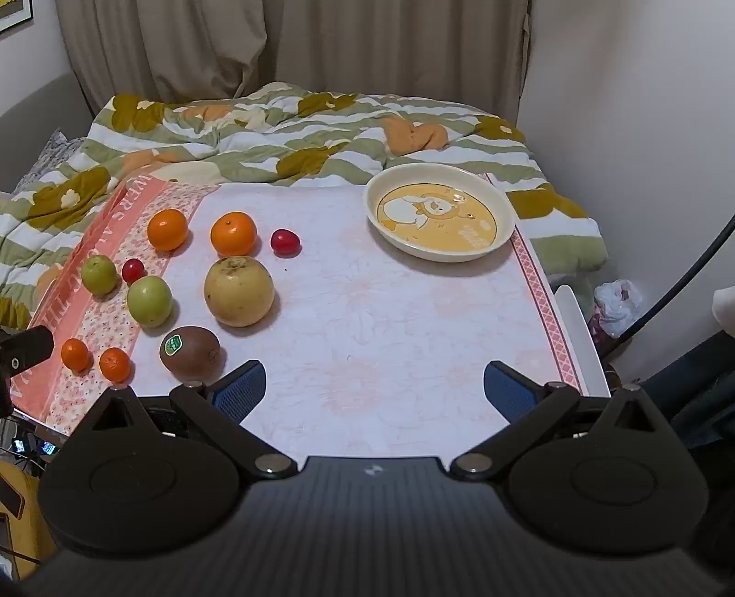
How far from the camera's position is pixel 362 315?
1.148 feet

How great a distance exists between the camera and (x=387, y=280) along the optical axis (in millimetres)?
381

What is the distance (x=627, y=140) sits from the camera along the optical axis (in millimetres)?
664

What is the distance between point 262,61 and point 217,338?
1405 millimetres

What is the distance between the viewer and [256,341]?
324mm

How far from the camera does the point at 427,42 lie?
1196 mm

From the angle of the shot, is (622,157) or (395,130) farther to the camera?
(395,130)

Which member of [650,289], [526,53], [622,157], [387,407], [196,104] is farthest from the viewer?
[196,104]

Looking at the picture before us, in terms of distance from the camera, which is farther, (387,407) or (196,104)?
(196,104)

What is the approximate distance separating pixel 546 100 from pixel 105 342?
1.439 metres

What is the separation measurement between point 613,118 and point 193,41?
156.3 centimetres

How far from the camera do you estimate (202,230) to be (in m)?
0.433

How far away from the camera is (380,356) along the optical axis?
0.319 meters

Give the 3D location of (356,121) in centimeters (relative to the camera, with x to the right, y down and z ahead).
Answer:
(-4.9, -54.2, 106.5)

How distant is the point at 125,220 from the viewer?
1.472 feet

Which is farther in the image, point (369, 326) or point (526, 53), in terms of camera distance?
point (526, 53)

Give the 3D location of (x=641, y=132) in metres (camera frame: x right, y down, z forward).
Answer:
(0.686, -0.379, 0.602)

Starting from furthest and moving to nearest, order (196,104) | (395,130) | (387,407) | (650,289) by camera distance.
(196,104), (395,130), (650,289), (387,407)

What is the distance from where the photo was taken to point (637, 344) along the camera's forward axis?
67.9 centimetres

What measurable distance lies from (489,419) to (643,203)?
2.487 feet

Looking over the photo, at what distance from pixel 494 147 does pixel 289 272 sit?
2.851 ft

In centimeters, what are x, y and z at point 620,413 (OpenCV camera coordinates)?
(6.1, 3.2, 6.3)

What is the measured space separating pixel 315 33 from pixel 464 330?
142.6 centimetres
